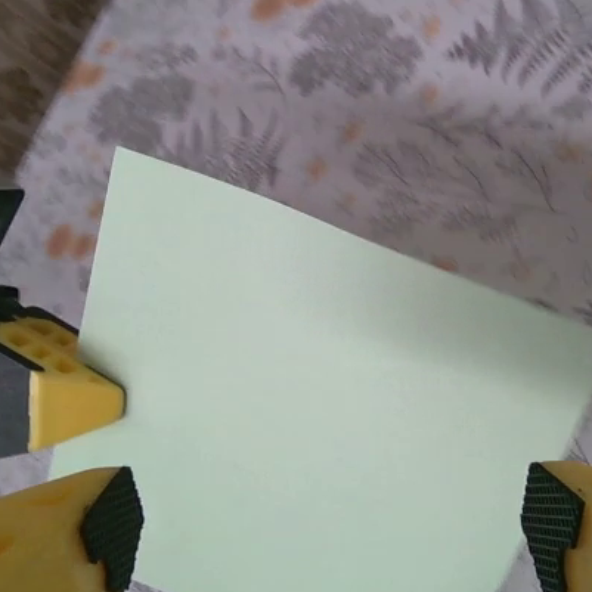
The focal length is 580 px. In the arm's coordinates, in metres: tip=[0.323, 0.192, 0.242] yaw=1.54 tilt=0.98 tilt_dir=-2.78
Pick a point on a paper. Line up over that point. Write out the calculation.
Paper: at (343, 405)
Where the gripper would land: (521, 512)
Offset right in the picture ≈ -0.054 m
Offset up in the picture ≈ 0.039 m
Picture right, in the arm's axes = (cos(yaw), sin(yaw)) = (cos(1.54), sin(1.54)) = (0.031, 1.000)
Picture up, in the arm's axes = (-sin(yaw), cos(yaw)) = (-1.000, 0.031)
Move = offset right × picture right + offset up × picture up = -0.054 × (0.031, 1.000) + 0.039 × (-1.000, 0.031) = (-0.041, -0.053) m
New position = tip + move = (0.323, 0.192) + (-0.041, -0.053) = (0.282, 0.139) m
Distance to move = √((-0.041)² + (-0.053)²) = 0.067 m
Already lined up (within 0.02 m)? 0.067 ≥ 0.02, so no
